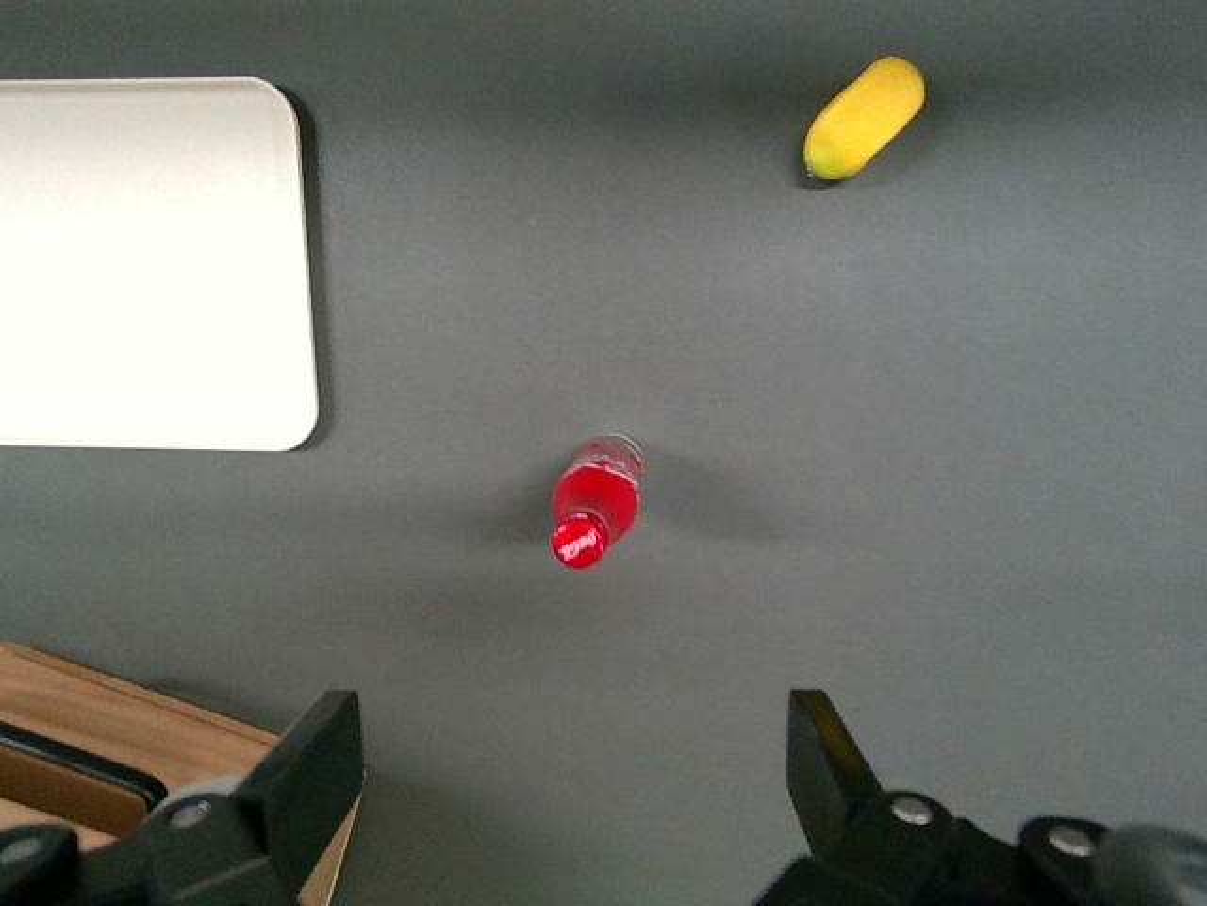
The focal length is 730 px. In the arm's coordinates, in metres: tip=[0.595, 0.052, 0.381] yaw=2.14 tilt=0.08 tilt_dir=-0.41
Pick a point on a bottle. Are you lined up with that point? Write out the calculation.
Bottle: pixel (596, 495)
Where the gripper would land: (637, 433)
Gap right in the image: about -0.017 m
Gap up in the image: about -0.014 m
Image right, in the arm's axes = (cos(yaw), sin(yaw)) = (cos(2.14), sin(2.14)) = (-0.539, 0.842)
Image up, in the arm's axes = (-sin(yaw), cos(yaw)) = (-0.842, -0.539)
Move = gap right * image right + gap up * image up = -0.017 * (-0.539, 0.842) + (-0.014) * (-0.842, -0.539) = (0.021, -0.007) m
Goal = tip + move = (0.595, 0.052) + (0.021, -0.007) = (0.616, 0.045) m
Length of the move = sqrt(0.021^2 + (-0.007)^2) = 0.022 m
Lined up (within 0.02 m)? 0.022 >= 0.02, so no
